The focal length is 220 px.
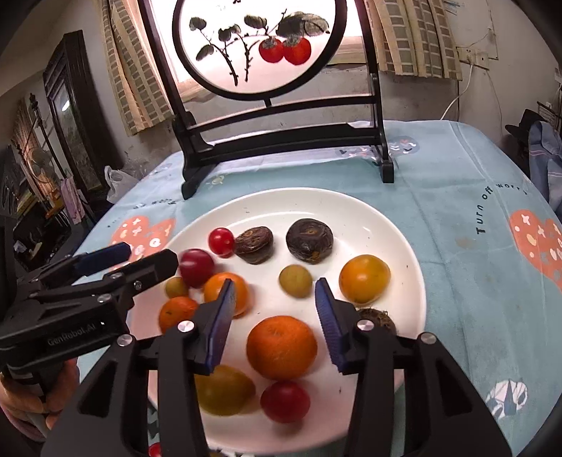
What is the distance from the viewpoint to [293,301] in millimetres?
180

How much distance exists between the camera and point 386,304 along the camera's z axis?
0.489 feet

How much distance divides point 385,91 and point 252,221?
0.86 m

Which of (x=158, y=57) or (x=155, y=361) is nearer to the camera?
(x=155, y=361)

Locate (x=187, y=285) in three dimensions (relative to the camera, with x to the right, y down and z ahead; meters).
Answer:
(-0.090, 0.055, 0.193)

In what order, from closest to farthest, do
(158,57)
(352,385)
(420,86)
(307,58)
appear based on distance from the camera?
(352,385)
(307,58)
(158,57)
(420,86)

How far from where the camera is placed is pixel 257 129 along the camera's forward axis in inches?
38.24

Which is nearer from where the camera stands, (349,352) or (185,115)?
(349,352)

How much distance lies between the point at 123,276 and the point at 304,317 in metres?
0.13

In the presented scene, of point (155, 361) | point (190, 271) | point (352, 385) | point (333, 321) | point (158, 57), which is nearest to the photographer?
point (155, 361)

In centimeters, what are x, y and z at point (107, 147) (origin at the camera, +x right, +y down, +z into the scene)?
(-119.2, -55.8, 107.5)

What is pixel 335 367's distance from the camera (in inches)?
5.04

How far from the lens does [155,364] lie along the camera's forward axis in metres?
0.06

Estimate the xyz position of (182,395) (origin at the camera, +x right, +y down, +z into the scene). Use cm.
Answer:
(-2.7, 4.7, 4.3)

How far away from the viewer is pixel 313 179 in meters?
0.32

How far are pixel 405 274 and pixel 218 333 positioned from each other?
14.0 centimetres

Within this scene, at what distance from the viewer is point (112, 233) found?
327 millimetres

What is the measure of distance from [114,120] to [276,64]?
1.44 meters

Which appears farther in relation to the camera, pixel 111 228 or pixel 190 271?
pixel 111 228

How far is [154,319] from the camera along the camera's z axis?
0.17 meters

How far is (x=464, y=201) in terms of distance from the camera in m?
0.20

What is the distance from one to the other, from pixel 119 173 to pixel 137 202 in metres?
0.77

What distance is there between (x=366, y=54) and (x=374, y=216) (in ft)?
0.78
